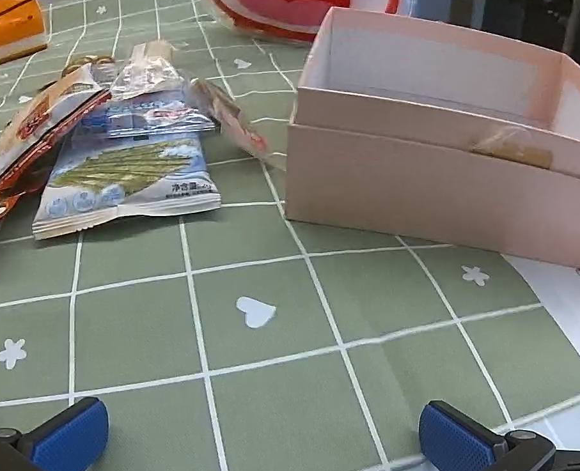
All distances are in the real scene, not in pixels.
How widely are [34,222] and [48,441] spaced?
14.8 centimetres

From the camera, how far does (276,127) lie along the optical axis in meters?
0.31

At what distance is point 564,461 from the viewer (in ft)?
0.24

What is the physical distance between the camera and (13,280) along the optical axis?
0.630 ft

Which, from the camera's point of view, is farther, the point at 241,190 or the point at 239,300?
the point at 241,190

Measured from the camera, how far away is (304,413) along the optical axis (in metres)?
0.15

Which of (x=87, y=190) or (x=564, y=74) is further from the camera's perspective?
(x=564, y=74)

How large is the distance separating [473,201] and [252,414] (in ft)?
0.45

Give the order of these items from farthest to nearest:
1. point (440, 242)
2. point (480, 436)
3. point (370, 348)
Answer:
point (440, 242) > point (370, 348) > point (480, 436)

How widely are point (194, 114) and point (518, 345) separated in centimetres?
21.3

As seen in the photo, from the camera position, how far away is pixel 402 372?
166 millimetres

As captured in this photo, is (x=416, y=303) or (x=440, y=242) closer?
(x=416, y=303)

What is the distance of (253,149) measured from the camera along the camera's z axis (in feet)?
0.91

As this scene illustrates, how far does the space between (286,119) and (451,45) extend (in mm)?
150

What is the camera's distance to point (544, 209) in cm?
20.5

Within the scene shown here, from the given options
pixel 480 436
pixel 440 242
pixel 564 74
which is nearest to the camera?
pixel 480 436

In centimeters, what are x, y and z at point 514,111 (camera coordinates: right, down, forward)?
(18.8, -10.8, 36.3)

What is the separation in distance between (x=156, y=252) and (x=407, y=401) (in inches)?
4.92

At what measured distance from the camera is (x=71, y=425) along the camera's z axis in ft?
0.34

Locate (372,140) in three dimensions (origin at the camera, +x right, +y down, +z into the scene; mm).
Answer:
(36, -42, 203)

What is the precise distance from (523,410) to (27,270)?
220 mm

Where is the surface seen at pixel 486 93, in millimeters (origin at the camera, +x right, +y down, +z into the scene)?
(161, -120, 359)

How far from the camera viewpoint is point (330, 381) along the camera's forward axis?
16.2cm
